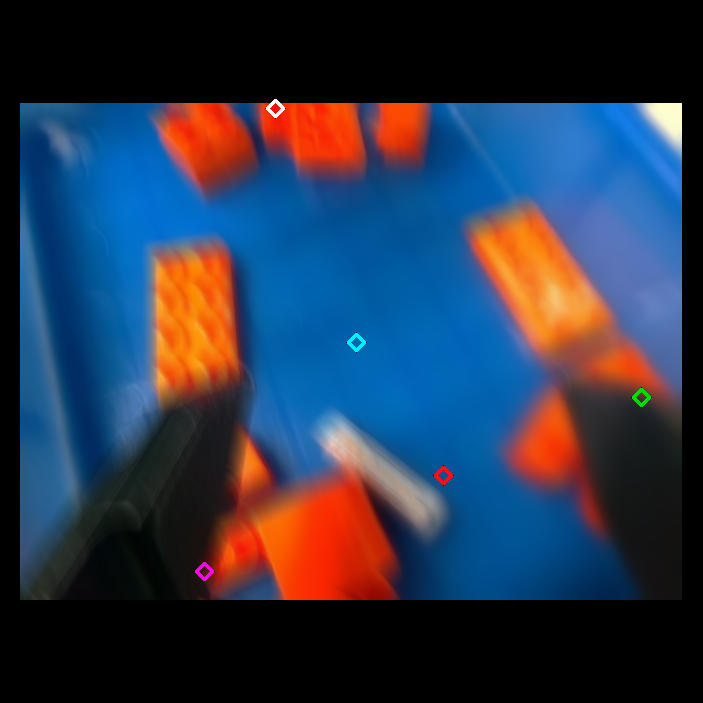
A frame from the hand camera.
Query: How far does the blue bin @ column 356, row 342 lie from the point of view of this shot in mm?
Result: 172
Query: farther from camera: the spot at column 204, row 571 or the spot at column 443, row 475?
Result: spot at column 443, row 475
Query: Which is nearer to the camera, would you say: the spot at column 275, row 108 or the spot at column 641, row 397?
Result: spot at column 641, row 397
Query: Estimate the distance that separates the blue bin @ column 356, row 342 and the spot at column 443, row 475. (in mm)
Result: 58
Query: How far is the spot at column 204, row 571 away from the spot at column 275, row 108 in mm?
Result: 200
